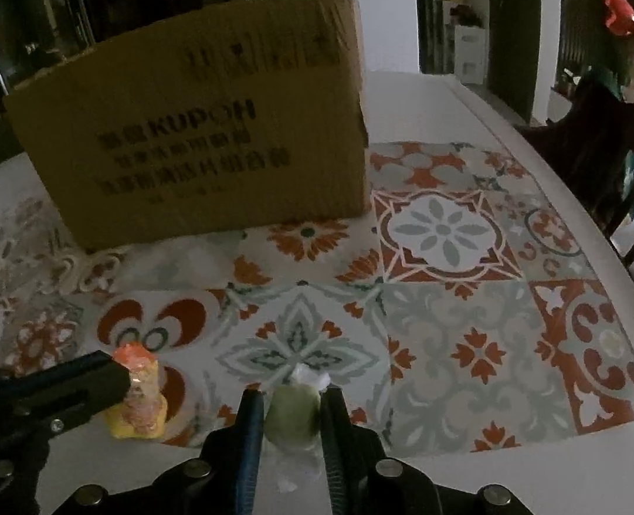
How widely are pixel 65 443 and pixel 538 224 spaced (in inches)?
12.93

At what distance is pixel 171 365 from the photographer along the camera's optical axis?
0.170 metres

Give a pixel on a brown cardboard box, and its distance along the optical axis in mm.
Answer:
(197, 134), 194 mm

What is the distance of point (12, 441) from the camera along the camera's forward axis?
0.211 feet

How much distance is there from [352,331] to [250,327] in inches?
2.10

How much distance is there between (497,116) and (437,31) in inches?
135.28

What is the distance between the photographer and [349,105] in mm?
187

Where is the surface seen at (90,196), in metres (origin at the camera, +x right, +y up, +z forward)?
(-0.157, 0.047, 0.216)

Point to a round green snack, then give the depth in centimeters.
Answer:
(294, 417), 11.0 centimeters

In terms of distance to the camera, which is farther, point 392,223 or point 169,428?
point 392,223

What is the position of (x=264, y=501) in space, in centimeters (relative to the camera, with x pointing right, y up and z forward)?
(-2.0, -9.5, 11.7)

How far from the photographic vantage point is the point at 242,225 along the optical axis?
0.246m

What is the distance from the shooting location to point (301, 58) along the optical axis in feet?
0.549

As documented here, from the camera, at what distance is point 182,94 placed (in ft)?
0.576

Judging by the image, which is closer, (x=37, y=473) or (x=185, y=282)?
(x=37, y=473)

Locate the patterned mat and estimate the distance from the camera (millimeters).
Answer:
[463,309], 180 millimeters

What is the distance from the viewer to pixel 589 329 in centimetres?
16.0

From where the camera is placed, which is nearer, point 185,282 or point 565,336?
point 565,336

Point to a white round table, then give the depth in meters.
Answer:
(521,485), 0.109 meters

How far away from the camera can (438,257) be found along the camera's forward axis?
211 millimetres

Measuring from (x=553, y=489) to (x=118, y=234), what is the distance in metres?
0.309
